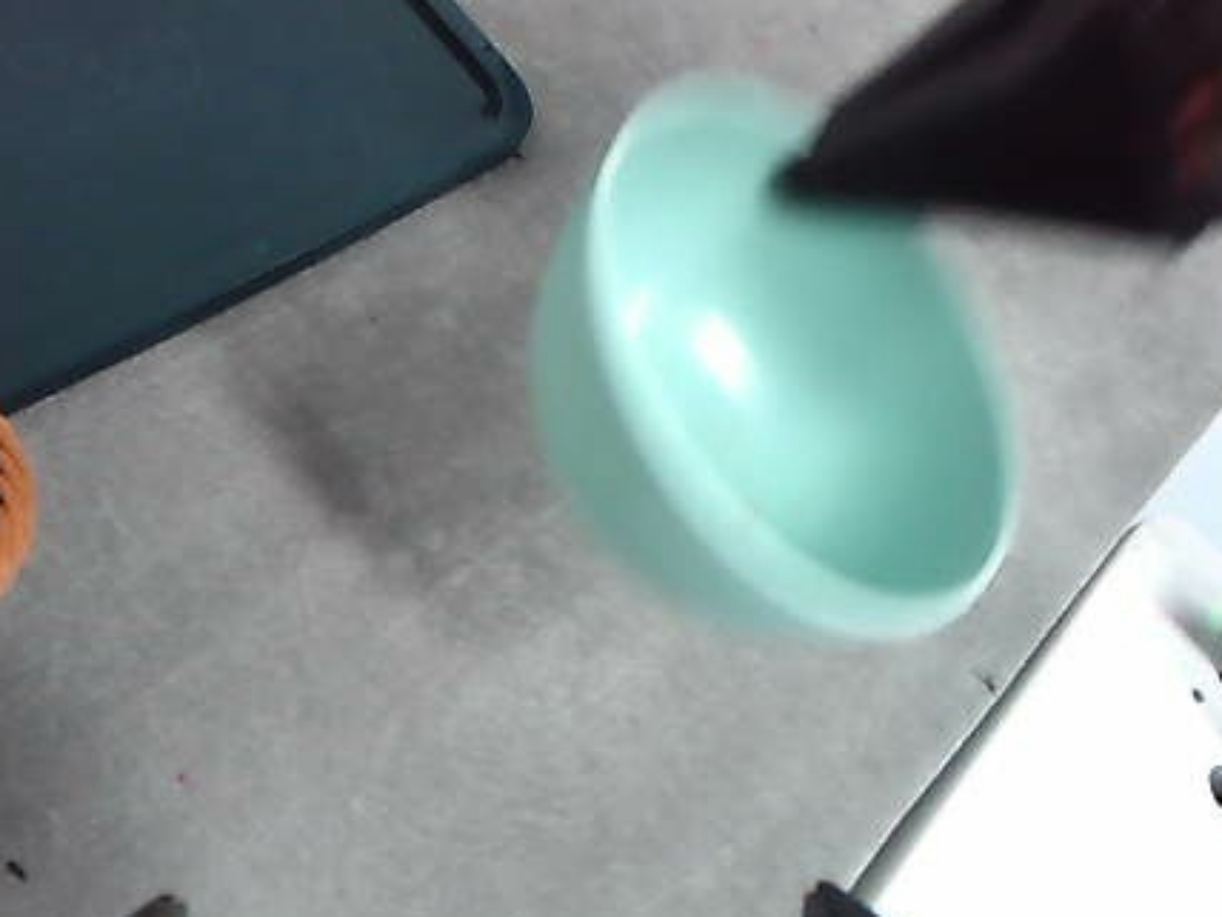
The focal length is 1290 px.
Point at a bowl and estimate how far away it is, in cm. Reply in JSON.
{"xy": [769, 398], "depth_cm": 33.4}
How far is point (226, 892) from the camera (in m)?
0.313
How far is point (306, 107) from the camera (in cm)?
42.6
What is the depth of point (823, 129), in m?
0.294
